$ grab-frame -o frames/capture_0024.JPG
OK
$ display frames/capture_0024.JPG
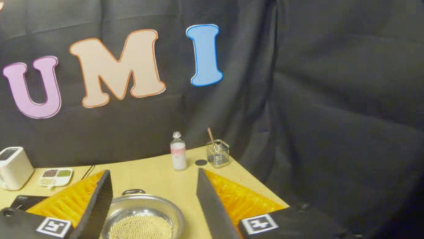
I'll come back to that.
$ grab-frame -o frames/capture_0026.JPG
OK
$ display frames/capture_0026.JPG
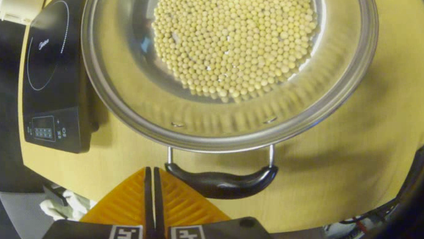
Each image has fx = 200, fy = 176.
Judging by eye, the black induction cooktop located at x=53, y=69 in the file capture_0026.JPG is 24 centimeters from the camera.
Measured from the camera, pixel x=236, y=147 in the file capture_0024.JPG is 113 centimeters away.
